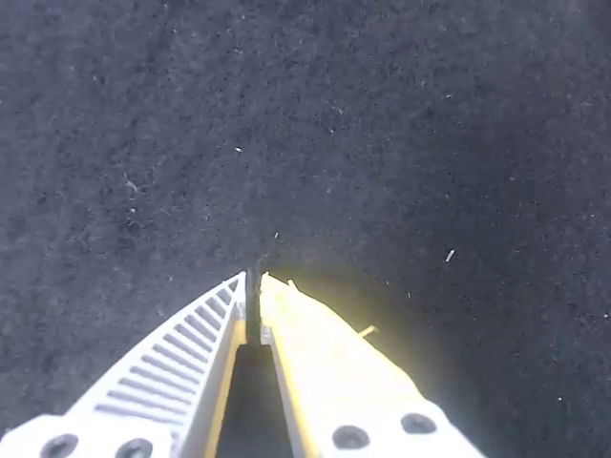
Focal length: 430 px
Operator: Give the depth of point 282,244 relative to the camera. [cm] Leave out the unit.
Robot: 13
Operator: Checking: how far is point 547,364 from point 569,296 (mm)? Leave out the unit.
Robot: 24
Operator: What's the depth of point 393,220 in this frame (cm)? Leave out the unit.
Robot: 14
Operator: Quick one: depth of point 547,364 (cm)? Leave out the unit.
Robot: 15
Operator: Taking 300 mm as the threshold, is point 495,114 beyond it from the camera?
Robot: Nope
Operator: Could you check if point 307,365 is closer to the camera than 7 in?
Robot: Yep
